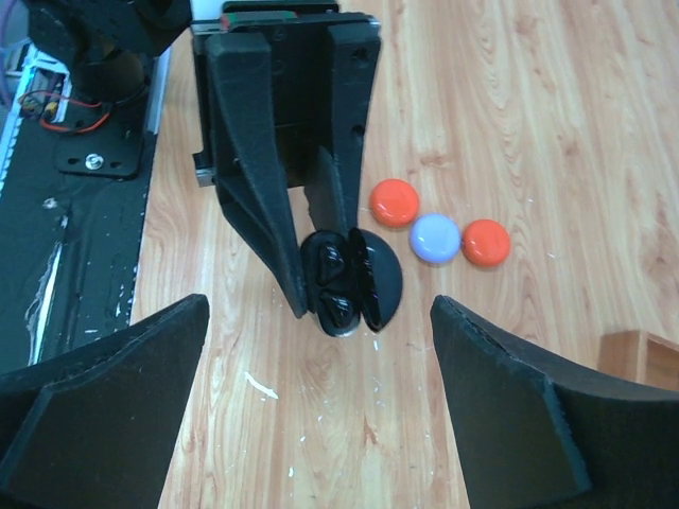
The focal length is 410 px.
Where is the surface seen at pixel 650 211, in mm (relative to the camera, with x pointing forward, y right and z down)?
(484, 373, -48)

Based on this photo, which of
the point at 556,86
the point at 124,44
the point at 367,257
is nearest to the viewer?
the point at 367,257

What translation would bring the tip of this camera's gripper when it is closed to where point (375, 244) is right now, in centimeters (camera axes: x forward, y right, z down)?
(2.5, 2.3, -2.3)

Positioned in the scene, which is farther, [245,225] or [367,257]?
[245,225]

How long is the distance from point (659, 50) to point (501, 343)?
0.708m

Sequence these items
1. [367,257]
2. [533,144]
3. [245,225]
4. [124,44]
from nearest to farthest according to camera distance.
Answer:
[367,257] < [245,225] < [124,44] < [533,144]

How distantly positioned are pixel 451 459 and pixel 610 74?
1.739ft

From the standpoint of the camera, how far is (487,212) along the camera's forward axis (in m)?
0.440

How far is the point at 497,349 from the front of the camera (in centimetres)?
9.5

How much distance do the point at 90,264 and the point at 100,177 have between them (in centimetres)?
8.2

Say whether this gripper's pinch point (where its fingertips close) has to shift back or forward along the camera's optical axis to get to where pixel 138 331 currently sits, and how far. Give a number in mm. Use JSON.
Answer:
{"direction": "back", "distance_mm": 43}

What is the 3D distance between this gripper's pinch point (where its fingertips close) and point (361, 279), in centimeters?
3.8

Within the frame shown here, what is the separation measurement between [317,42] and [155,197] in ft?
0.873

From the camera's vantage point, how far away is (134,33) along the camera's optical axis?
25.0 cm

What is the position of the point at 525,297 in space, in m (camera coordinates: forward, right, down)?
(0.417, 0.192, 0.046)

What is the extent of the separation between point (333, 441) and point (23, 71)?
1.468ft

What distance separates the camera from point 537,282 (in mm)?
425

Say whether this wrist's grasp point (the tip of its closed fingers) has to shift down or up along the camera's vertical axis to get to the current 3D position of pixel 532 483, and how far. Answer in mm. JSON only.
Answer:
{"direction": "down", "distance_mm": 24}

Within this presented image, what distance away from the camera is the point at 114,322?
1.111 feet

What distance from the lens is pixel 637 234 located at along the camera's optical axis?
46.9 cm

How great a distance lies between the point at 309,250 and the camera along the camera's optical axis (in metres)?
0.183

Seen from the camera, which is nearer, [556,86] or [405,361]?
[405,361]

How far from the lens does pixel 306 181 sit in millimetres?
230

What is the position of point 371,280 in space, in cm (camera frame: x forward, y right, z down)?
(17.4, 1.5, 1.2)

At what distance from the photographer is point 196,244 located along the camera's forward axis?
372 mm

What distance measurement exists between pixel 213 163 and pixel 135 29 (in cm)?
11.3

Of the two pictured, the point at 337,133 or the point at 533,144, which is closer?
the point at 337,133
